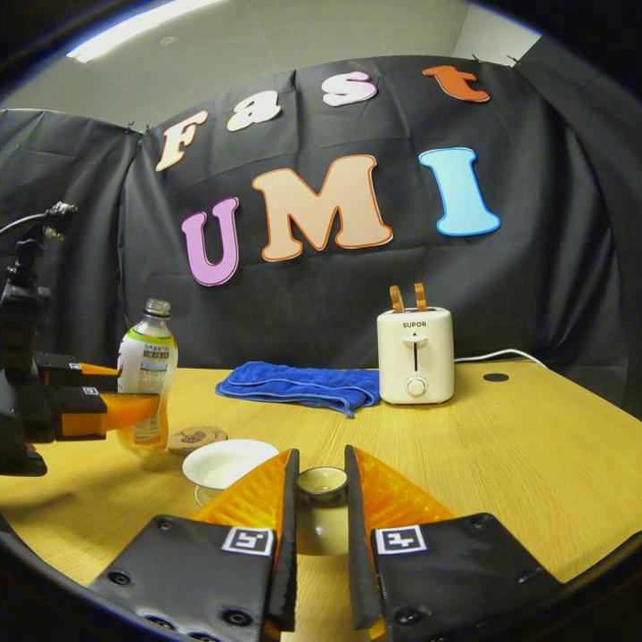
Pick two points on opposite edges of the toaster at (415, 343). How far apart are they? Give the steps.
Real span ≈ 12.3 cm
Endpoints: (377, 345), (454, 342)
Span in pixels = √((454 - 377)² + (345 - 342)²) = 77 px
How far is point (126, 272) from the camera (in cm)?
101.4
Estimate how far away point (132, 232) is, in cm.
99.7
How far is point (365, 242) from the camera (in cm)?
73.3
